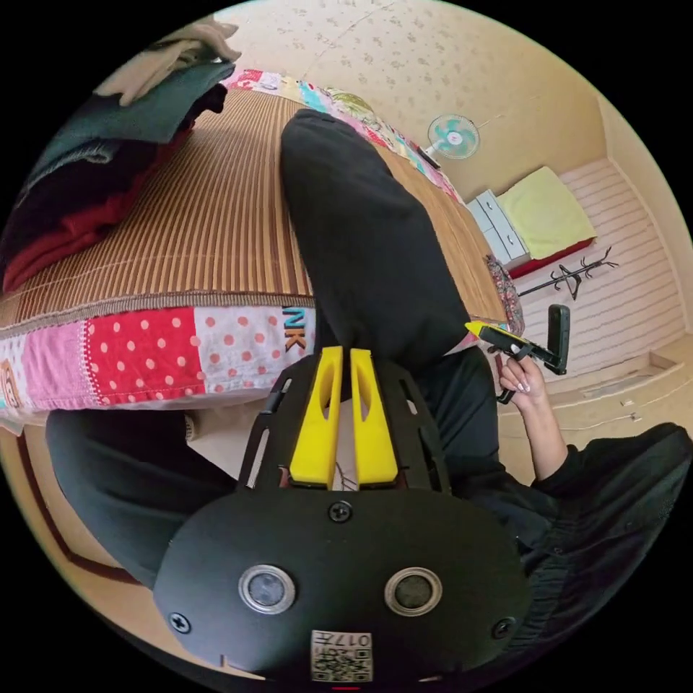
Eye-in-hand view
Question: How far into the scene is the point at [276, 296], counting from the camera?
Answer: 20.8 cm

Question: How far into the scene is the point at [415, 463], counting from the camera?
Answer: 6.4 cm

Question: How far into the scene is the point at [292, 219], counting from the camera?
Answer: 23.3 cm

Question: How far into the scene is the point at [481, 462], counting from the camera?
Answer: 37.0 cm

Question: How far into the scene is the point at [485, 285], counting from the camera?
Answer: 74.7 cm

Question: How far into the scene is the point at [286, 349], counting from the camera?
Answer: 22.3 cm

Question: The point at [288, 294] is how far from the camera?
Answer: 21.8 cm

